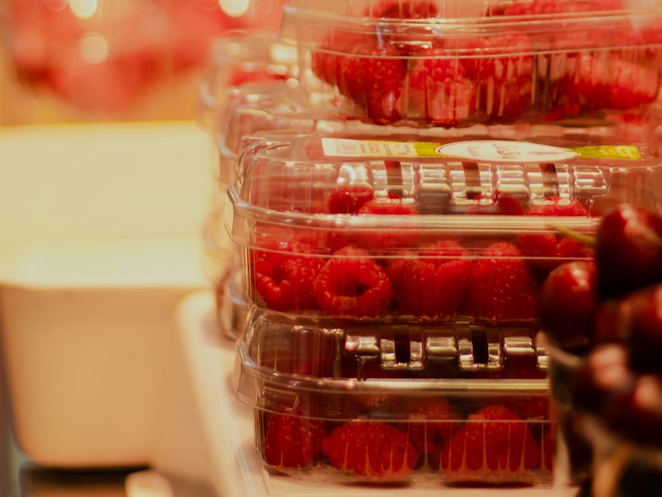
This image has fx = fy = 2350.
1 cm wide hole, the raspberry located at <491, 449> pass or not No.
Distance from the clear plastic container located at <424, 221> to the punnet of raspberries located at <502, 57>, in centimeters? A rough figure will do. 8 cm.
